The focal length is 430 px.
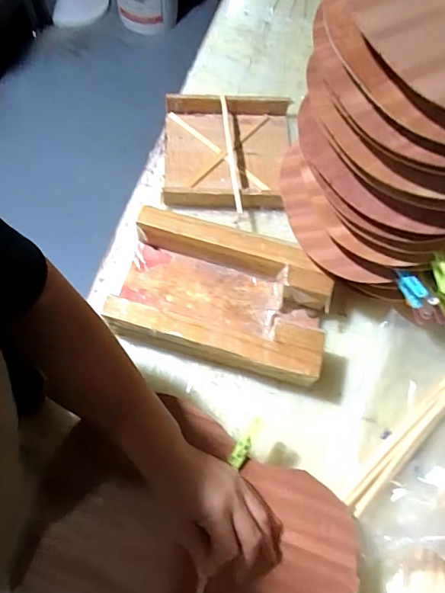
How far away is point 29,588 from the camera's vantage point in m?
0.400

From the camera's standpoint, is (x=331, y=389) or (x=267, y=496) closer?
(x=267, y=496)

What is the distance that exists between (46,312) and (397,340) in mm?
441

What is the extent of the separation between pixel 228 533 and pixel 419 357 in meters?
0.343

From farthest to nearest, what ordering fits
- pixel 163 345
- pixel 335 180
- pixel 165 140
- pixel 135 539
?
pixel 165 140 > pixel 163 345 > pixel 335 180 > pixel 135 539

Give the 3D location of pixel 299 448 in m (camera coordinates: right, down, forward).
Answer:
(0.094, 0.186, 0.529)

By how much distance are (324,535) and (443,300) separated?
0.319 m

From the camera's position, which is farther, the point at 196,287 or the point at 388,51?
the point at 196,287

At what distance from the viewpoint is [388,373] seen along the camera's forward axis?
22.41 inches

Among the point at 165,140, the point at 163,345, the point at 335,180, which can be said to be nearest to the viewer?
the point at 335,180

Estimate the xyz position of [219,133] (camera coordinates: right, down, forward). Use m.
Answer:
(-0.004, -0.273, 0.722)

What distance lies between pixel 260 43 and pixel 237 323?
572mm

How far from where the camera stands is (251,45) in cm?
83.5

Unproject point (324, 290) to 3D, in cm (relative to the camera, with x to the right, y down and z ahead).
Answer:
(13.0, -0.7, 55.5)

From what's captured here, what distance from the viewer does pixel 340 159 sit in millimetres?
480

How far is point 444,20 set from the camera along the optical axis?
0.378 meters

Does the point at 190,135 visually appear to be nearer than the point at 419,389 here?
No

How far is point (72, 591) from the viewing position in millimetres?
400

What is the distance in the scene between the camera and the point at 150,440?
404 mm

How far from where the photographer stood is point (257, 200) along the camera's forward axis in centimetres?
65.2

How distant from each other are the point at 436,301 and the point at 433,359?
0.088 m

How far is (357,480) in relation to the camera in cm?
50.9

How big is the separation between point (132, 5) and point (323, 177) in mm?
2165
